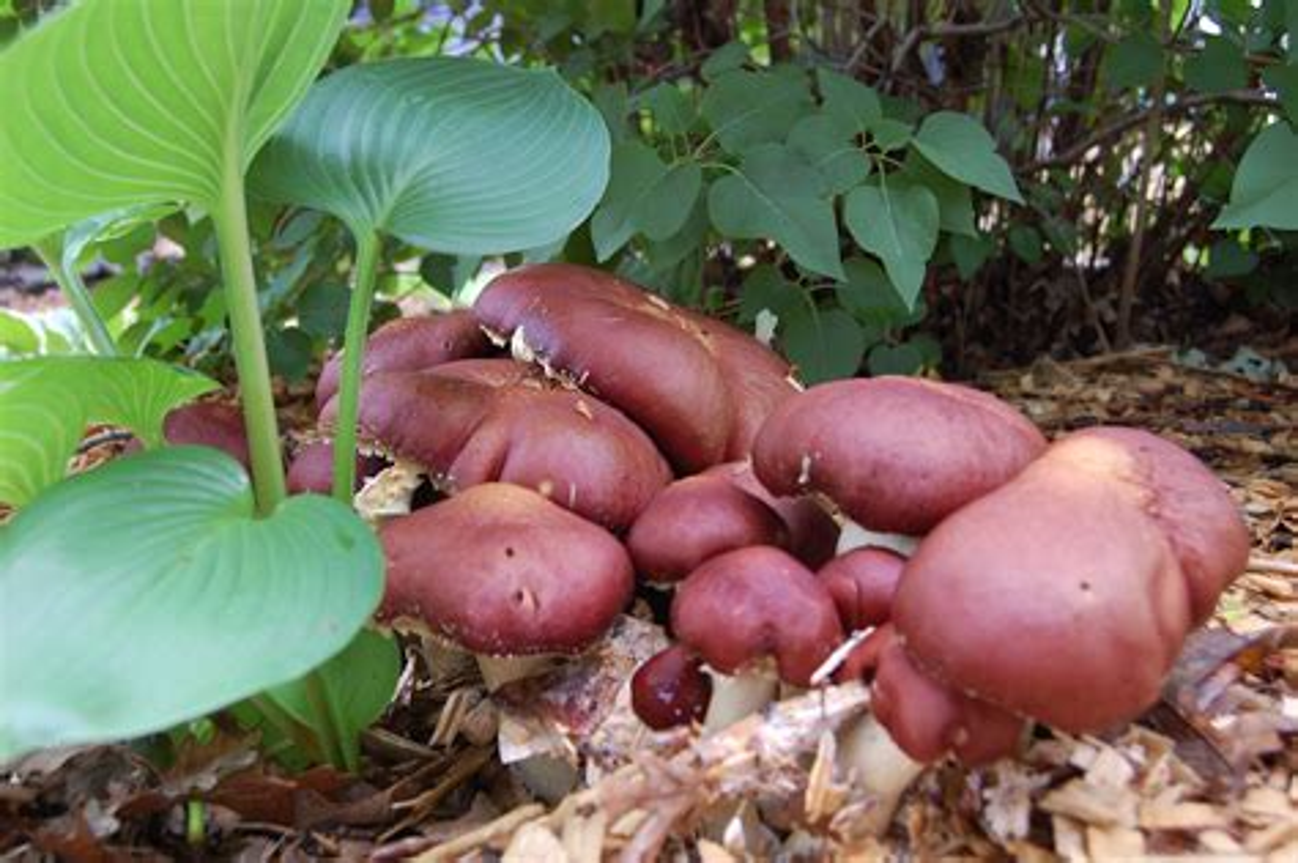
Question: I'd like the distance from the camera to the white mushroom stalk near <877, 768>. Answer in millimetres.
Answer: 582

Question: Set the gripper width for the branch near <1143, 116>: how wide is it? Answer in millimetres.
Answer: 6

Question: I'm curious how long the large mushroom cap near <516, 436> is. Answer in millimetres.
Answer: 122

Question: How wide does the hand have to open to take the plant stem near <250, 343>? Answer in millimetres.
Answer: 10

